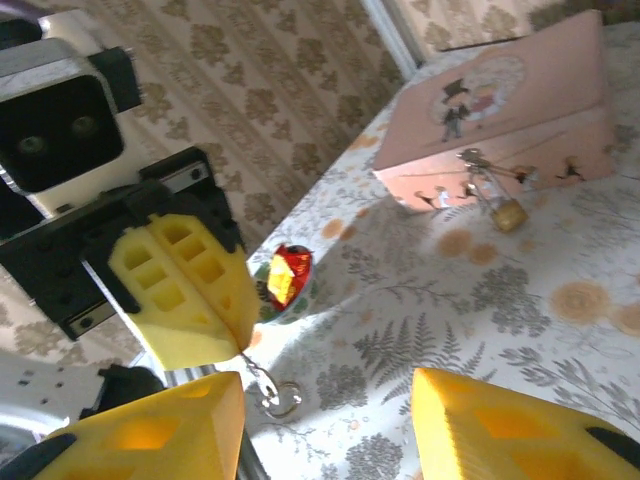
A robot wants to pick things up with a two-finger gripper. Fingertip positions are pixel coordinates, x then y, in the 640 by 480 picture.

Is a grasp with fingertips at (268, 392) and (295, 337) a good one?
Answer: No

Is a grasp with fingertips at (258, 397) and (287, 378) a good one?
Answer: Yes

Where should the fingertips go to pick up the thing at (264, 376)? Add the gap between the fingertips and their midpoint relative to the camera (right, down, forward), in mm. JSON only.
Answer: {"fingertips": [[260, 394], [285, 380]], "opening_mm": 38, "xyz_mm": [-58, 174, 456]}

